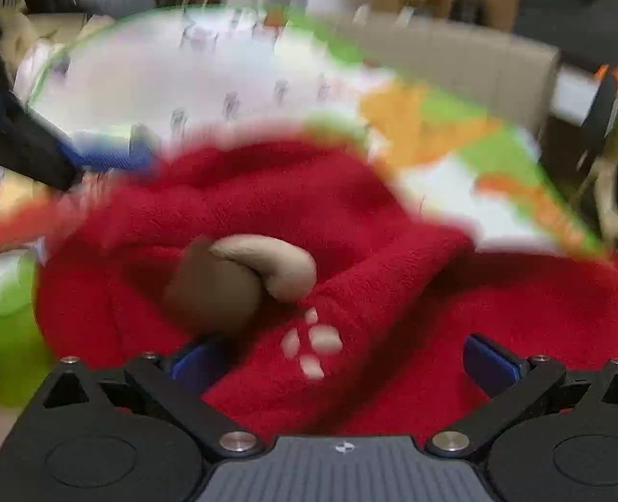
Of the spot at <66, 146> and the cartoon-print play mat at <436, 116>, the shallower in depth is the spot at <66, 146>.
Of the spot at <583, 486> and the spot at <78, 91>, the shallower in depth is the spot at <583, 486>.
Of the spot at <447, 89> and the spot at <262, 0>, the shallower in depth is the spot at <447, 89>.
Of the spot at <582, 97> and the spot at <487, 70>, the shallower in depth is the spot at <582, 97>.
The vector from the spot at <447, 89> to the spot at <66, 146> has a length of 143.4 cm.
